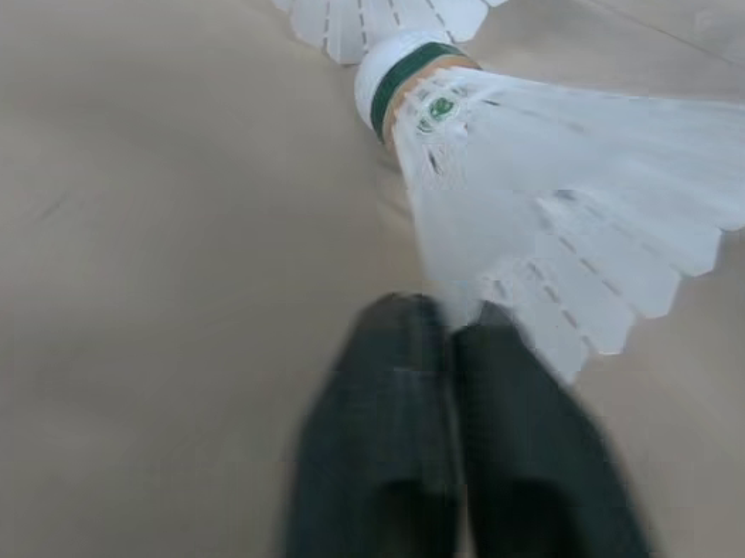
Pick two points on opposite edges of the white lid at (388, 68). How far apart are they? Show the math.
True span ≈ 2.3 cm
Opposite edges: (357, 104), (424, 29)
Span in the image = √((424 - 357)² + (104 - 29)²) = 101 px
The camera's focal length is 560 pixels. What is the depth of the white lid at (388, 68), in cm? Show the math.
Distance from the camera = focal length · true span / span in the image = 560 · 2.3 / 101 = 12.8 cm
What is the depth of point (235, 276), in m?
0.10
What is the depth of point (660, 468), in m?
0.10
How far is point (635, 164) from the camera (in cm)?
10.4
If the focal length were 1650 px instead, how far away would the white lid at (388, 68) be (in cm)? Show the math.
Distance from the camera = focal length · true span / span in the image = 1650 · 2.3 / 101 = 37.6 cm
